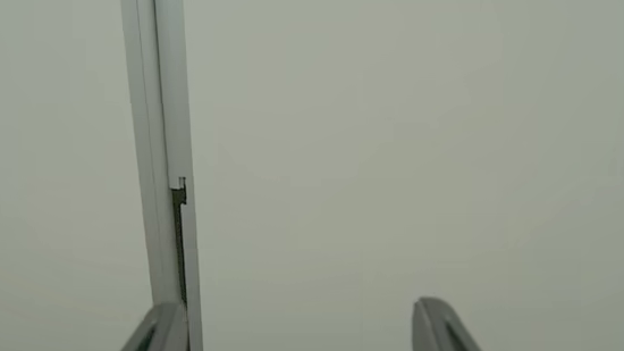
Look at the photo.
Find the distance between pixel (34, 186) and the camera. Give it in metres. 0.69
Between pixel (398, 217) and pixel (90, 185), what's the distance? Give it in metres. 0.38
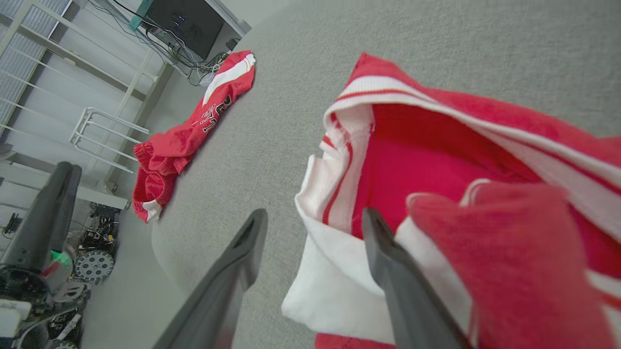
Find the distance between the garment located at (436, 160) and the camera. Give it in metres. 0.12
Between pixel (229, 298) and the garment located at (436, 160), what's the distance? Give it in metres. 0.12
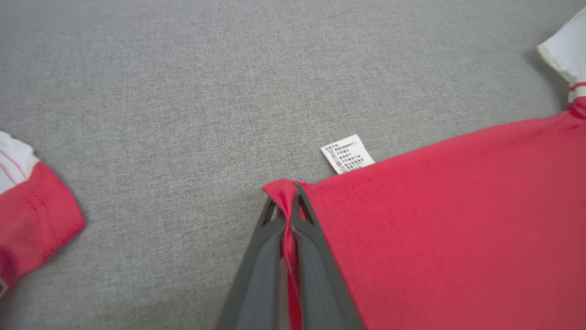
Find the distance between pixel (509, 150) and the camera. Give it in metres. 0.15
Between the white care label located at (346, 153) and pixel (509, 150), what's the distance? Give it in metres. 0.12
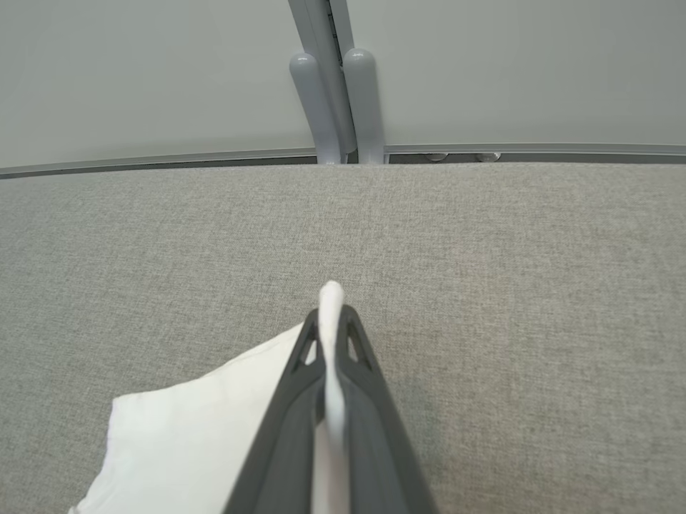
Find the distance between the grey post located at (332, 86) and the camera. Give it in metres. 0.49
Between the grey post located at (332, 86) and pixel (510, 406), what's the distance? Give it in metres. 0.46
